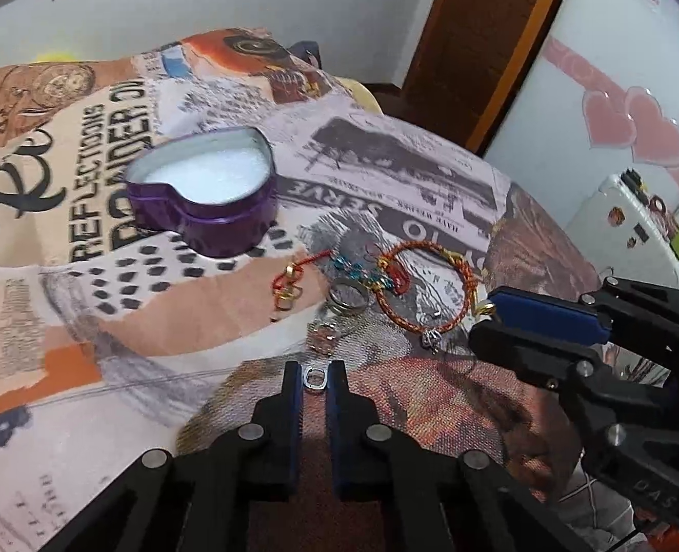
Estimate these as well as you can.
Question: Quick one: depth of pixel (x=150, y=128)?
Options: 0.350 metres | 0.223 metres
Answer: 0.223 metres

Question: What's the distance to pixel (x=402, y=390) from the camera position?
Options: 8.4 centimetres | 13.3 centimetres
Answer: 13.3 centimetres

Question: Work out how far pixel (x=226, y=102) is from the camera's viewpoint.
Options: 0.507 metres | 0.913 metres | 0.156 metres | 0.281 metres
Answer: 0.281 metres

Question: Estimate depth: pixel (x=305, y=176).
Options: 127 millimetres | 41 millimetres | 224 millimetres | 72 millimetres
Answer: 224 millimetres

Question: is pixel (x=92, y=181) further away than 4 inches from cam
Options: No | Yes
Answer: Yes

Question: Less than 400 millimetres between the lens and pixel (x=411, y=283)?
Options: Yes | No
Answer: Yes

